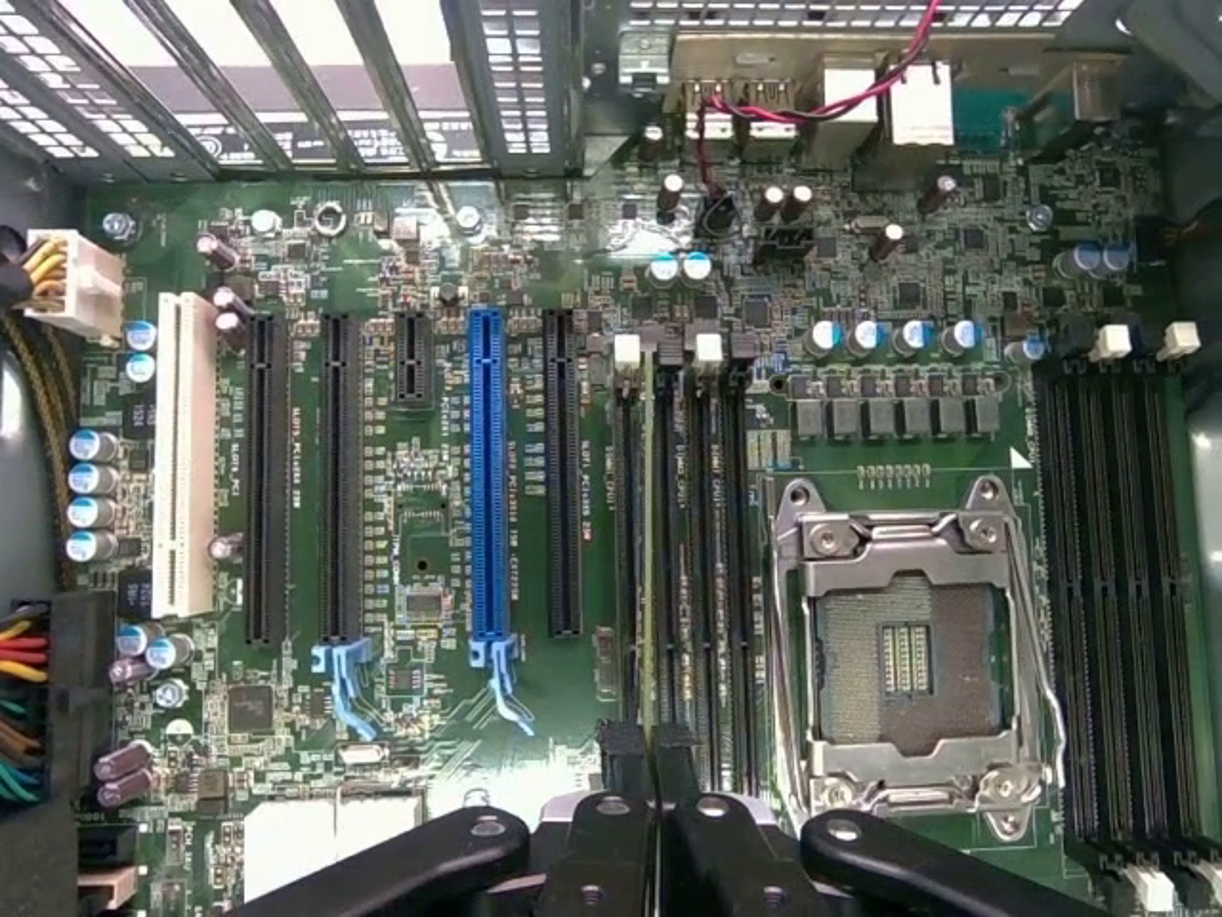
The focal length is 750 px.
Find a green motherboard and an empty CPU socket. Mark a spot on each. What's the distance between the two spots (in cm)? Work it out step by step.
Green motherboard: pixel (421, 478), depth ≈ 21.2 cm
Empty CPU socket: pixel (907, 660), depth ≈ 21.1 cm
Offset across the image ≈ 14.6 cm
Depth offset = 21.2 - 21.1 = 0.1 cm
Total distance = √(offset across the image² + depth offset²) = √(14.6² + 0.1²) = 14.6 cm
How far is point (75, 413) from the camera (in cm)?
20.8
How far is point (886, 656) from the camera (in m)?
0.211
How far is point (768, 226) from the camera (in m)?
0.214
